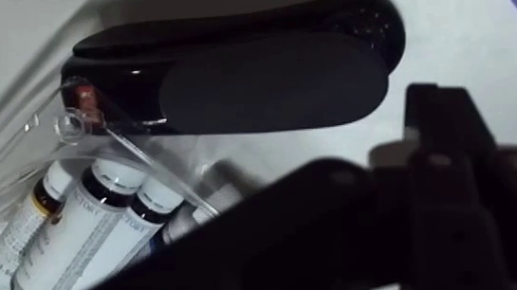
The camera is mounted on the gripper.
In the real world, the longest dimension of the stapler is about 13.6 centimeters.
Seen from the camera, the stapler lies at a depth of 24.3 centimeters.
